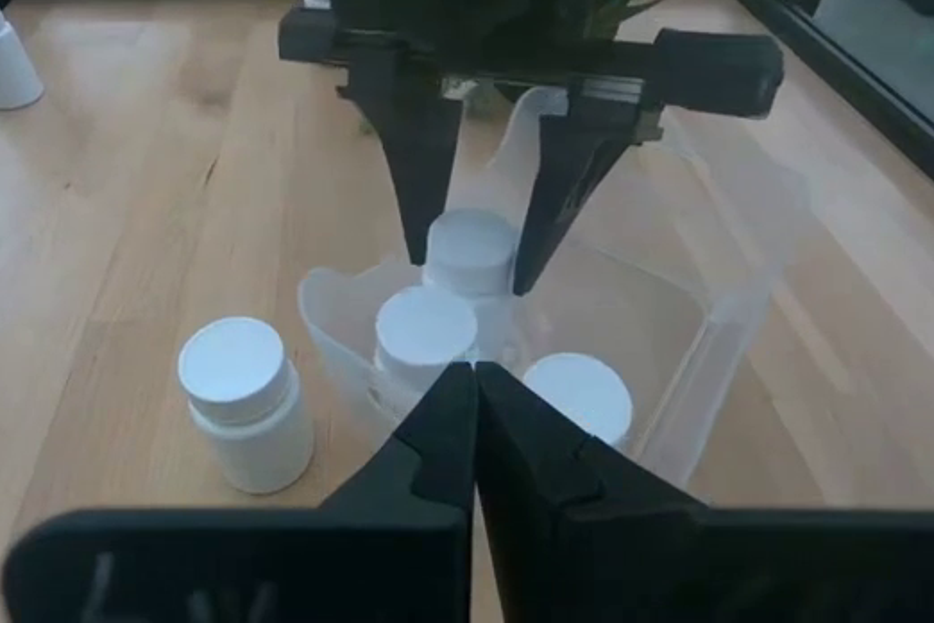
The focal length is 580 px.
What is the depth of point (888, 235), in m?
0.35
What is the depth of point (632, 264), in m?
0.33
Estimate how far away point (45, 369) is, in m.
0.27
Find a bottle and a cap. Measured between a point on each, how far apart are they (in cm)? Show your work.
Bottle: pixel (237, 371), depth ≈ 19.6 cm
Cap: pixel (571, 380), depth ≈ 19.0 cm
Difference across the image ≈ 11.1 cm
Depth difference = 19.6 − 19.0 = 0.6 cm
Distance = √(difference across the image² + depth difference²) = √(11.1² + 0.6²) = 11.1 cm
